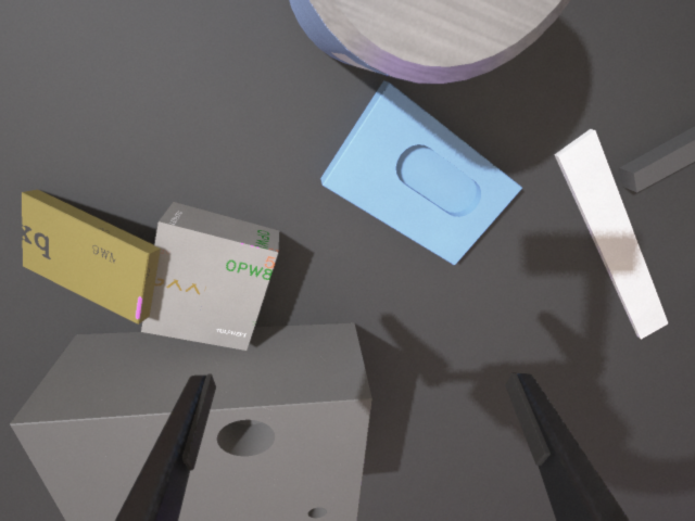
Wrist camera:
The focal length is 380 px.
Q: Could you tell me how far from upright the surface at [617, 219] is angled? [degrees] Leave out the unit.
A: 90
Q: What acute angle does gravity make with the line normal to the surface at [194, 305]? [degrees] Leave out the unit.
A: 0
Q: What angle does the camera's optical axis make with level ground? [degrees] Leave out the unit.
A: 60
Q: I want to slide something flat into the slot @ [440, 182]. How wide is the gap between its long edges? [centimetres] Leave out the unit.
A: 2.3
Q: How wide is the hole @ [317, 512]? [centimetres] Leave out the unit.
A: 1.3
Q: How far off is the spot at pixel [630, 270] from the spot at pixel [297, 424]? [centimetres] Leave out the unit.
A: 25.5
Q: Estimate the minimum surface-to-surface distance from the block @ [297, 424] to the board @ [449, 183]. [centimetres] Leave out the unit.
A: 7.6
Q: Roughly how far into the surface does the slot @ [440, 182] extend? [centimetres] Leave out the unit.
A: 0.7
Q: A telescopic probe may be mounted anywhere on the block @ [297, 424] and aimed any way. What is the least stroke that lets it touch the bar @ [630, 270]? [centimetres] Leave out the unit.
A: 16.5
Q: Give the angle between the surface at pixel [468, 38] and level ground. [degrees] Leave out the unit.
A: 0
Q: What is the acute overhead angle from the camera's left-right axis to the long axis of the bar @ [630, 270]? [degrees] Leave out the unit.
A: 52
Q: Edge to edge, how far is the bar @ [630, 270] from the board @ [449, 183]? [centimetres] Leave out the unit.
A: 2.8
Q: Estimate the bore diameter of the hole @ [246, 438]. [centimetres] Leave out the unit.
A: 3.2
